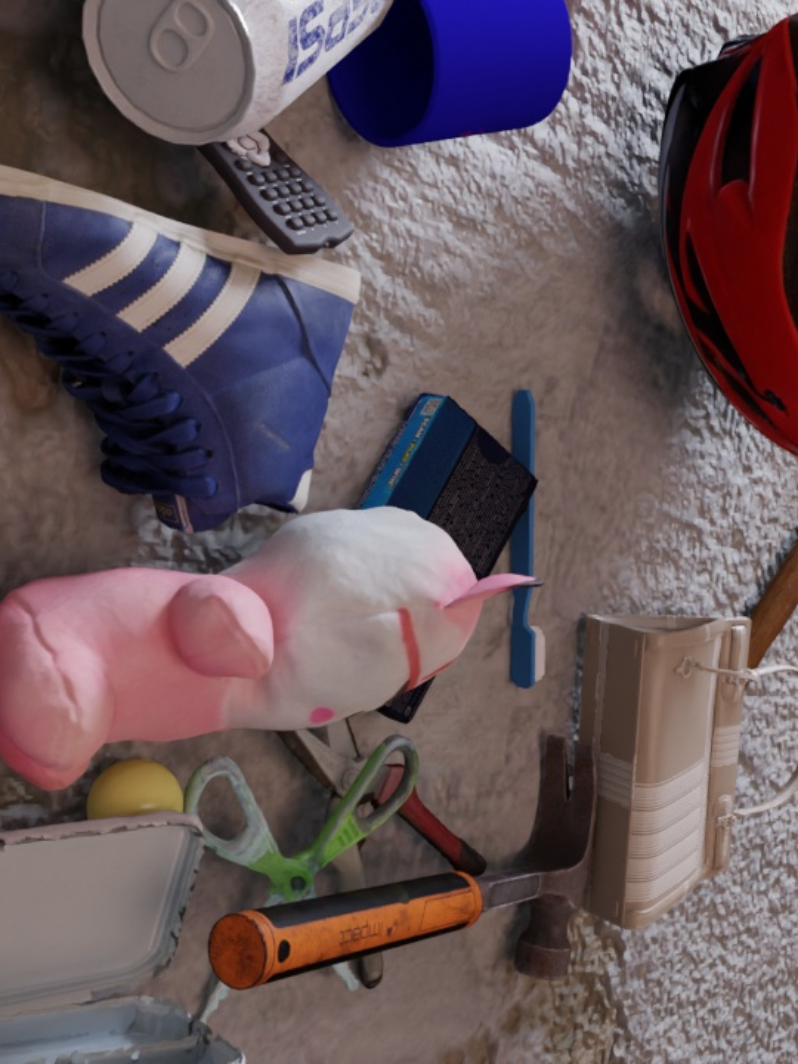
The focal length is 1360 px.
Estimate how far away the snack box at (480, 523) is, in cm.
68.4
